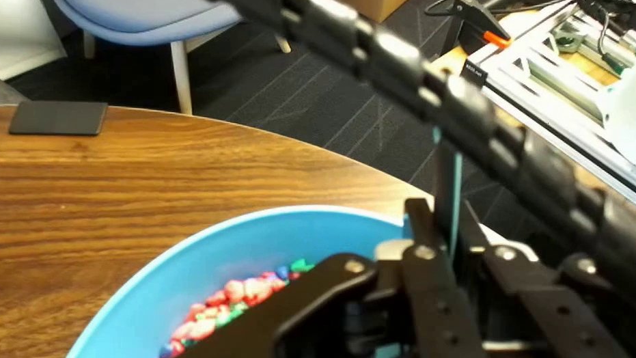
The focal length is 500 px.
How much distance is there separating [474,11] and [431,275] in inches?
27.10

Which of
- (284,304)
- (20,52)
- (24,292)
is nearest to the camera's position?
(284,304)

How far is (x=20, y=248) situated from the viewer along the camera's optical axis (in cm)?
26.3

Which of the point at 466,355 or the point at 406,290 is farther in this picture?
the point at 406,290

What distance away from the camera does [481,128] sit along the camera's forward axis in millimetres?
88

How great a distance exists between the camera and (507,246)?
130 mm

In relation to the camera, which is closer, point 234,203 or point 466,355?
point 466,355

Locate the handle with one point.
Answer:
(456, 196)

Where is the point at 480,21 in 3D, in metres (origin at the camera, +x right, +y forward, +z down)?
(0.234, 0.711, -0.227)

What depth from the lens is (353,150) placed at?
1.701m

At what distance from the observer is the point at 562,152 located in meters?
0.626

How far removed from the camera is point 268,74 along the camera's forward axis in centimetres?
189.0

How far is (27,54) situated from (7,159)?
1602 millimetres

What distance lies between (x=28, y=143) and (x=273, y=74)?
163.3cm

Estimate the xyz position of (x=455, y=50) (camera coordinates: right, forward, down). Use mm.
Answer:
(209, 752, -195)

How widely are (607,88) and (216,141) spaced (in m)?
0.556

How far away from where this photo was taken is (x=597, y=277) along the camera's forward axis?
0.111 metres

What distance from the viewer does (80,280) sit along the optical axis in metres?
0.256
